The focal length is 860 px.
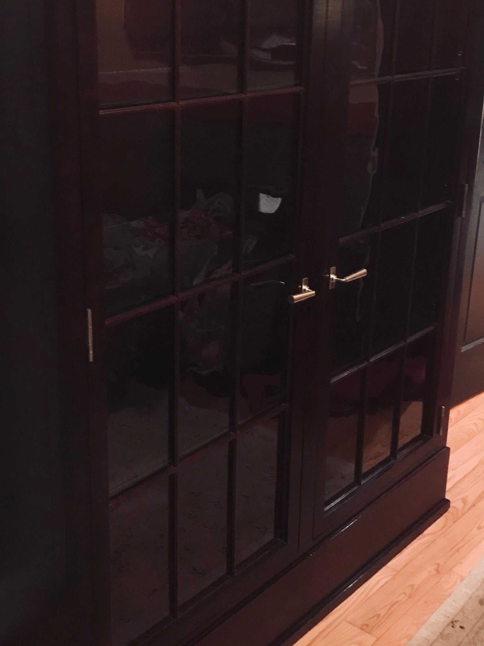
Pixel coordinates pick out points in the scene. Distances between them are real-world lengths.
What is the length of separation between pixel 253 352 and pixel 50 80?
76 cm

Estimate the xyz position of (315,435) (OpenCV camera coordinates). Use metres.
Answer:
(0.17, 0.26, 2.00)

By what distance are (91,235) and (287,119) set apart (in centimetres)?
55

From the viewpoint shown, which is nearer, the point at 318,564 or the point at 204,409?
the point at 204,409

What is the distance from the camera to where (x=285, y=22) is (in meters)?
1.60

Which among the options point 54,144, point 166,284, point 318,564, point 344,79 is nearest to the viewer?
point 54,144

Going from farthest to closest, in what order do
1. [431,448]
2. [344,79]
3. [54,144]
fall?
[431,448]
[344,79]
[54,144]

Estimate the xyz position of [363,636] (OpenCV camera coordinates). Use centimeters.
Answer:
(29, 75, 214)

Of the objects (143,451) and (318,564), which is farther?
(318,564)

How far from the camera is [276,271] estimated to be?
1.76m

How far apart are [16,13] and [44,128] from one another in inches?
6.5

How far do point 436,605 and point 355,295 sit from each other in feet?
2.74

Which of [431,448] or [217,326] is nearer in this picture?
[217,326]

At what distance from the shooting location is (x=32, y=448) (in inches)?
56.7

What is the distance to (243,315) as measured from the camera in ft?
5.56

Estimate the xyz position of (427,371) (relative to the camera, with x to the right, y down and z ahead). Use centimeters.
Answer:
(51, 13, 242)

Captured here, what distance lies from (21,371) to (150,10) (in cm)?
61

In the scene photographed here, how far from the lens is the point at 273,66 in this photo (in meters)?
1.60

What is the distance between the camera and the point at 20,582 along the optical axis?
1566mm

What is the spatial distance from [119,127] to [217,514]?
2.80 ft

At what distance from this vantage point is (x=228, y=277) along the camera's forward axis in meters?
1.62

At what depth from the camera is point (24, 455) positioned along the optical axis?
1.46 metres

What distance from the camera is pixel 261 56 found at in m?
1.57
